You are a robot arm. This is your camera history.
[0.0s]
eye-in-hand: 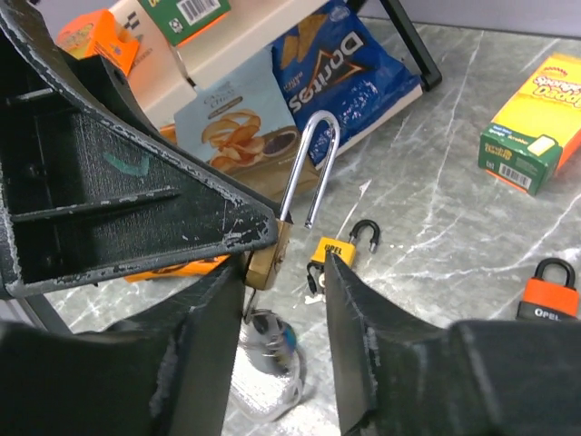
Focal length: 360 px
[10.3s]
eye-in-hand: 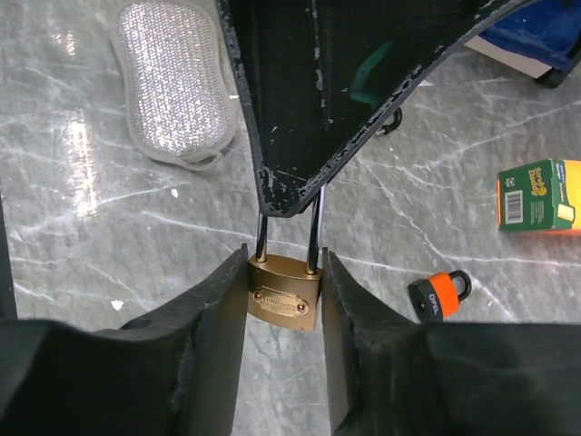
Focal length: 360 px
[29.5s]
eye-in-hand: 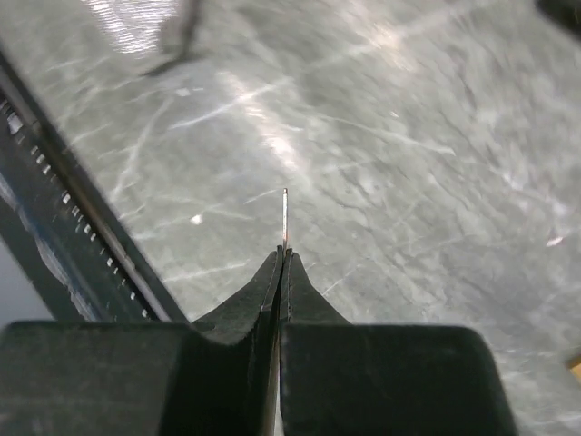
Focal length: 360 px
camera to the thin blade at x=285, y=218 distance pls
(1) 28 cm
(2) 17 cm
(1) 28 cm
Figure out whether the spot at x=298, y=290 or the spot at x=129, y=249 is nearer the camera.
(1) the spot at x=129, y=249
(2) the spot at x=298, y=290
(2) the spot at x=298, y=290
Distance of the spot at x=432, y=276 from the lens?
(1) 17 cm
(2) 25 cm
(2) 25 cm
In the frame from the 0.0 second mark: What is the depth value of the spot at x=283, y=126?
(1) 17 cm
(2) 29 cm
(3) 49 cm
(3) 49 cm
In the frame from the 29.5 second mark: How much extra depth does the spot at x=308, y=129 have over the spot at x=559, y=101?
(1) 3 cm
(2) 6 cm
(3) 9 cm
(2) 6 cm
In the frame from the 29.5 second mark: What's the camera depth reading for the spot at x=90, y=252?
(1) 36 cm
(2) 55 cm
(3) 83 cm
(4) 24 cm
(1) 36 cm
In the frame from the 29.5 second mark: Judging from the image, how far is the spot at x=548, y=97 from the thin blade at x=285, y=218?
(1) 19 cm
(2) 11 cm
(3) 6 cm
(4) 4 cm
(1) 19 cm
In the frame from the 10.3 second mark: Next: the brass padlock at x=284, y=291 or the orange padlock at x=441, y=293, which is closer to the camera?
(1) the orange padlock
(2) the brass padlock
(2) the brass padlock
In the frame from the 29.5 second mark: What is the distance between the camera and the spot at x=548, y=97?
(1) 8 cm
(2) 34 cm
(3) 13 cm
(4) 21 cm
(4) 21 cm
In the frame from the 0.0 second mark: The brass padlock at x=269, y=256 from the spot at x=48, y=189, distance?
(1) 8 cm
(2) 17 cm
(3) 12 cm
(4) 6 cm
(1) 8 cm
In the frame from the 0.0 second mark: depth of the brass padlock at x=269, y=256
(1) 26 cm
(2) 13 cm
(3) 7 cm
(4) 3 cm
(2) 13 cm
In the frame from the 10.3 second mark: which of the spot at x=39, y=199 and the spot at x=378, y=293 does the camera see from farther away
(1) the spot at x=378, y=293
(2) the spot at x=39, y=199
(1) the spot at x=378, y=293
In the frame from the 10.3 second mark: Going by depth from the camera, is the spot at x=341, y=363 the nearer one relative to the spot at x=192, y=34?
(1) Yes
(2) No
(1) Yes
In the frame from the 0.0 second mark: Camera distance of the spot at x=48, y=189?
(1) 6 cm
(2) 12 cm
(2) 12 cm
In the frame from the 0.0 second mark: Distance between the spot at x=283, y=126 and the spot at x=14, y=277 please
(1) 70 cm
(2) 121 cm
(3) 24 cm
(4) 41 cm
(4) 41 cm
